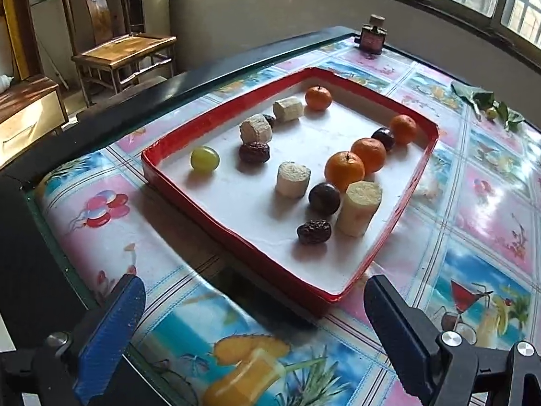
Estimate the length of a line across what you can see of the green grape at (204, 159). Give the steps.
True size ≈ 2.7 cm
Edges: (190, 159), (219, 159)
Size in pixels = 219 − 190 = 29 px
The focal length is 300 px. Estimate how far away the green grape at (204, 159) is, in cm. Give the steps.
Depth = focal length × true size ÷ size in pixels = 300 × 2.7 ÷ 29 = 27.9 cm
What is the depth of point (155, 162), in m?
0.26
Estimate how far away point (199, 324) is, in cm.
17.3
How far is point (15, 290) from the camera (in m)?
0.17
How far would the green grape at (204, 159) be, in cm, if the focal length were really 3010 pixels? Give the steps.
Depth = focal length × true size ÷ size in pixels = 3010 × 2.7 ÷ 29 = 280.2 cm
